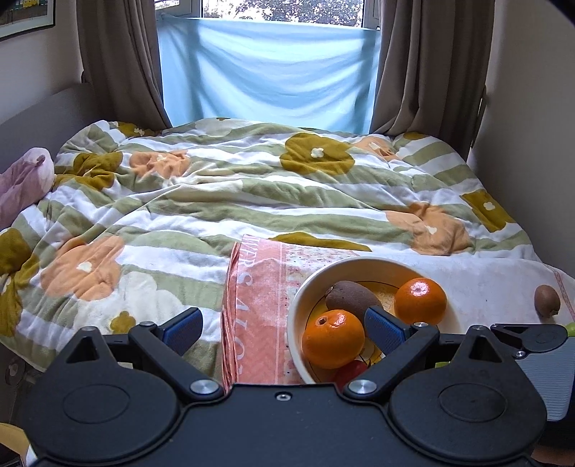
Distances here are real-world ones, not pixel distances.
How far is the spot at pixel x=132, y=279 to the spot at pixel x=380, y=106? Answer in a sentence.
It comes to 127.7 cm.
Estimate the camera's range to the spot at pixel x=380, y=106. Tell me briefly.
About 112.8 cm from the camera.
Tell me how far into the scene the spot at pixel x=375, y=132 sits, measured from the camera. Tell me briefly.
Estimated at 123.1 cm.
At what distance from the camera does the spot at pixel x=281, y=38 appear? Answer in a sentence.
That's 105.2 cm.
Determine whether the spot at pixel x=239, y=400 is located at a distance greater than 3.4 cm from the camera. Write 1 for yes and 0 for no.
1
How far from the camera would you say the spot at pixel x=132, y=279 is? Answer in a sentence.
That's 55.5 cm.
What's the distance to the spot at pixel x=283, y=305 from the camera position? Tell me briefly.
30.3 cm or so.
